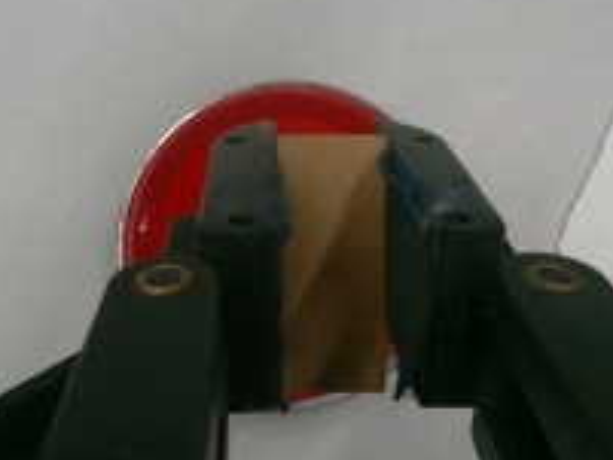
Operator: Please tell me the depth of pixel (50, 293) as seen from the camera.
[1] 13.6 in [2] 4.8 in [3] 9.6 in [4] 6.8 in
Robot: 4
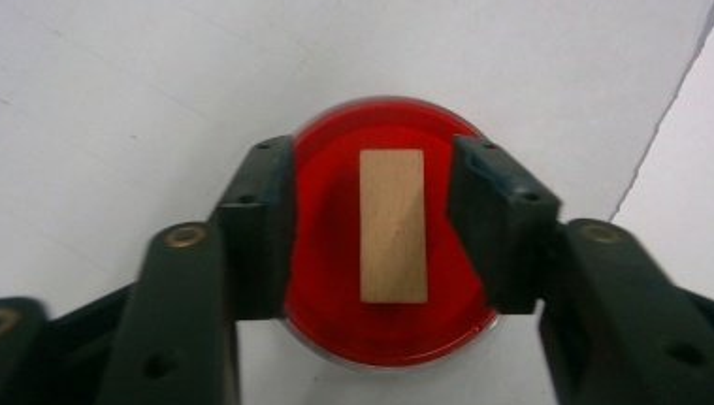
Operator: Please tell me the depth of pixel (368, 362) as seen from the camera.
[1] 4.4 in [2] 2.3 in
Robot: 1
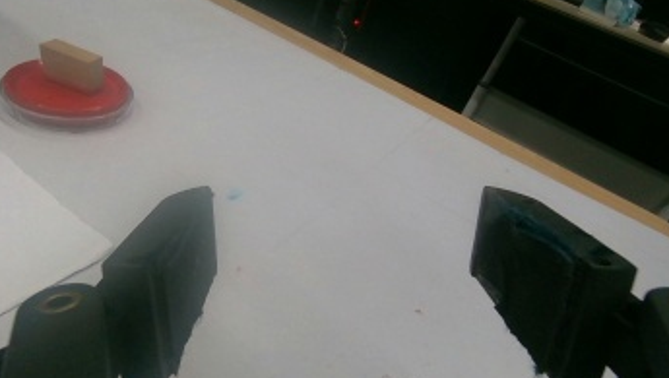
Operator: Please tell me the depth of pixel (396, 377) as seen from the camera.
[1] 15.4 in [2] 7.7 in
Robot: 2
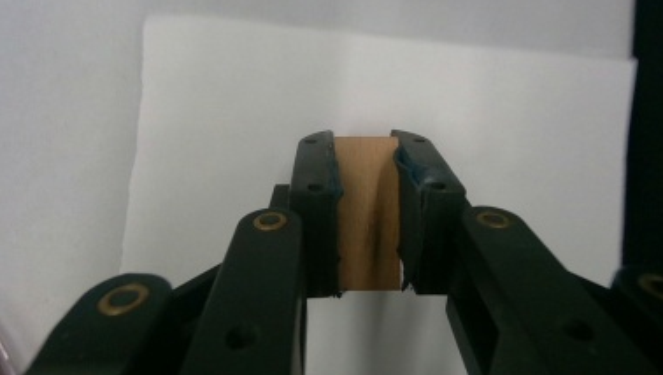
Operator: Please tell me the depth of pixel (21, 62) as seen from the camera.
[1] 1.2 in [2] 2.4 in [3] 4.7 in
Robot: 3
